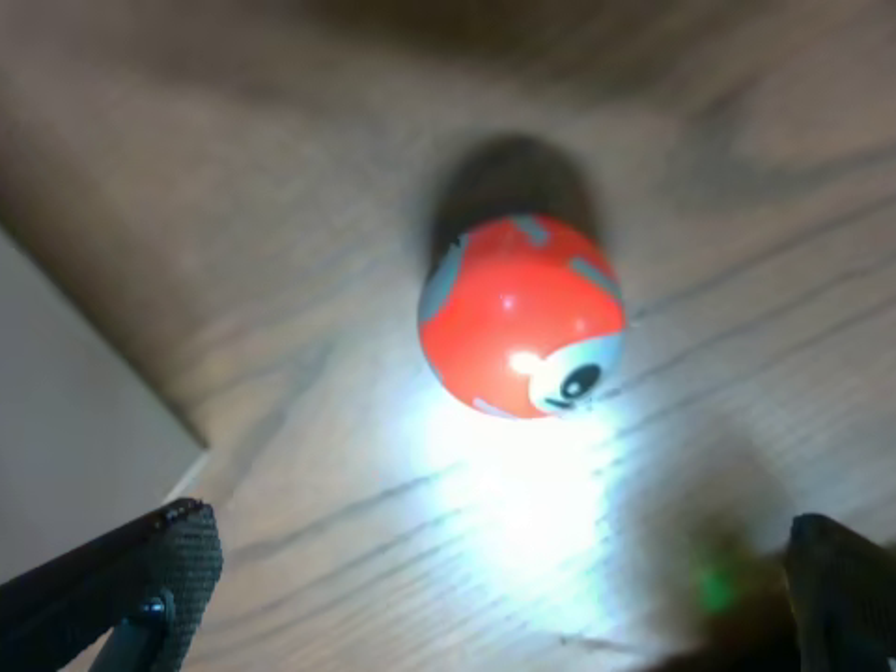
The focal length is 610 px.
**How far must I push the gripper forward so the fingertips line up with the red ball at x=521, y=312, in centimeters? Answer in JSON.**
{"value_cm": 7.1}

